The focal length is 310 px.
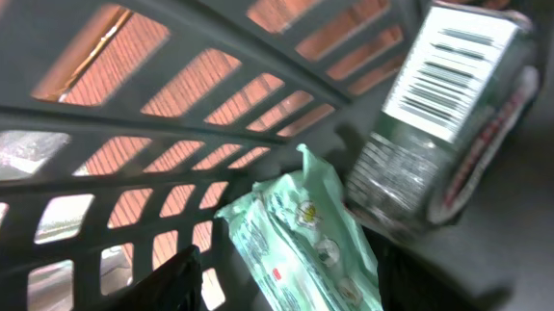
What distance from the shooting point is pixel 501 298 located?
126 millimetres

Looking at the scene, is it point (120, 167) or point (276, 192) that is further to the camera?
point (276, 192)

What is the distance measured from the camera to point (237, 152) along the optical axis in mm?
135

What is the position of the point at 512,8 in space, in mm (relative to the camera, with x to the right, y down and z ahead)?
(91, -57, 115)

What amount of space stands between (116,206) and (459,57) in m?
0.121

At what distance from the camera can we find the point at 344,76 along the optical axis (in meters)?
0.111

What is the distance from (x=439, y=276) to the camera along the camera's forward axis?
5.38 inches

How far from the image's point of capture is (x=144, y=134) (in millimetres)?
86

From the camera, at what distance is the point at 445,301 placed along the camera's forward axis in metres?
0.062

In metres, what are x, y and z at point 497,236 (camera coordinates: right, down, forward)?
(0.092, 0.034, 0.125)

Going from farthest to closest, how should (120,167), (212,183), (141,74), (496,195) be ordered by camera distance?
(212,183)
(496,195)
(120,167)
(141,74)

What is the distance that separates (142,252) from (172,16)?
0.112m

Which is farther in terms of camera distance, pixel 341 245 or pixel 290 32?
pixel 341 245

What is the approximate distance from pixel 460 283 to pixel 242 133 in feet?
0.375

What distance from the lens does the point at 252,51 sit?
2.91 inches

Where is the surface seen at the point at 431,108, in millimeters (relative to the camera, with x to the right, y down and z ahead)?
(41, -12, 80)

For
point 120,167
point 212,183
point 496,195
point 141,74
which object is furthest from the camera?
point 212,183

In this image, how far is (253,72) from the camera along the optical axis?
83 mm

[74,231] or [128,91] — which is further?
[74,231]

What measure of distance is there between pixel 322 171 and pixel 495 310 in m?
0.093

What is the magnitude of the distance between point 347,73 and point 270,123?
3.4 cm

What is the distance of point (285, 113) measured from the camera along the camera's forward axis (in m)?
0.119
